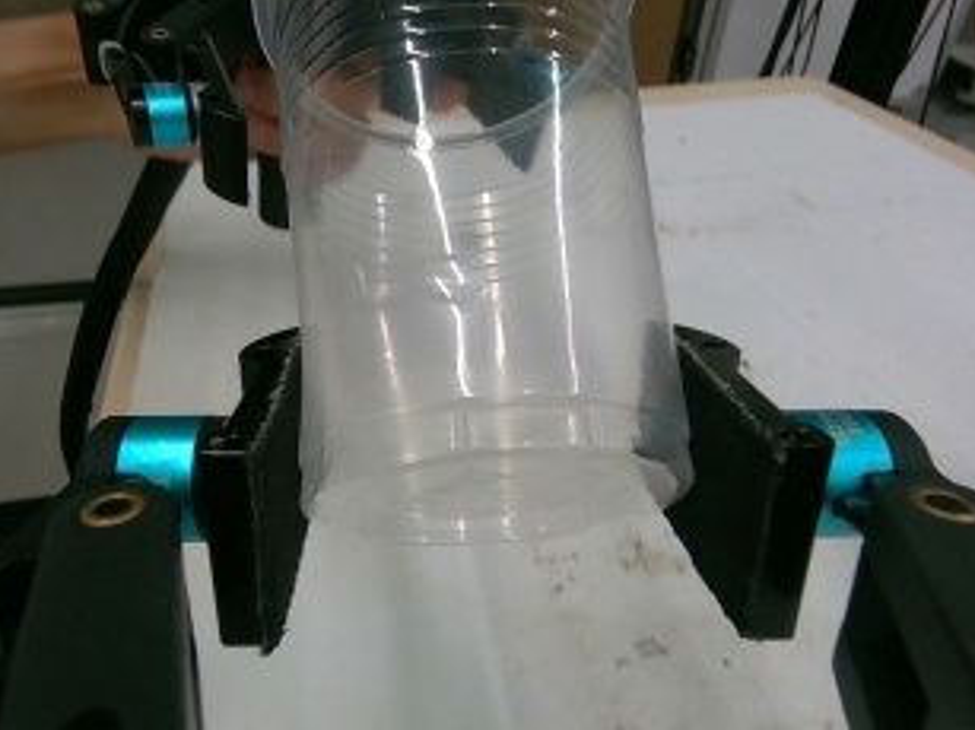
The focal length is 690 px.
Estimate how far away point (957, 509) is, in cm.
6.9
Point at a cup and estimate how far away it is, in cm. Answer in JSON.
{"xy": [497, 404], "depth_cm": 7.9}
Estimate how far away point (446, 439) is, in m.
0.079
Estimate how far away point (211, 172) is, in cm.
16.2
